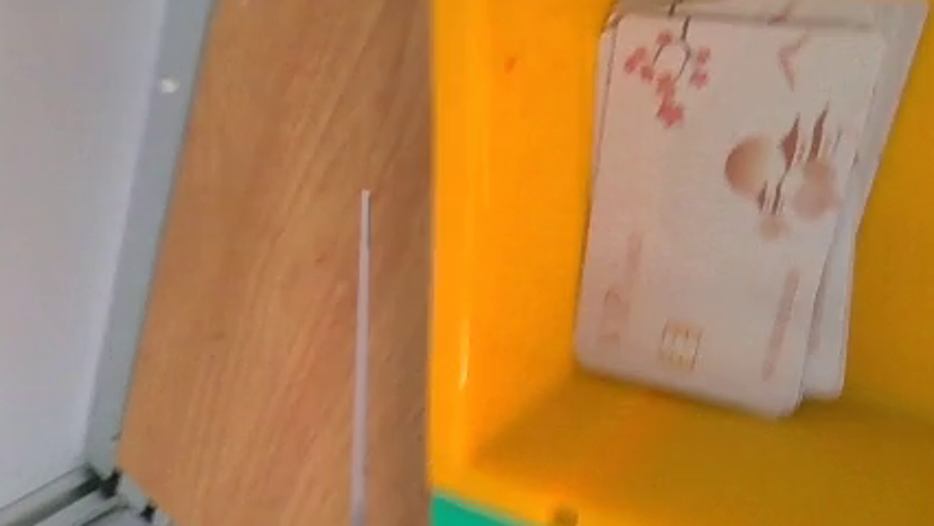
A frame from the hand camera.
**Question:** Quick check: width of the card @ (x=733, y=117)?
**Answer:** 5.3 cm.

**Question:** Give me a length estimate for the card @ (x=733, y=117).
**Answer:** 8.5 cm.

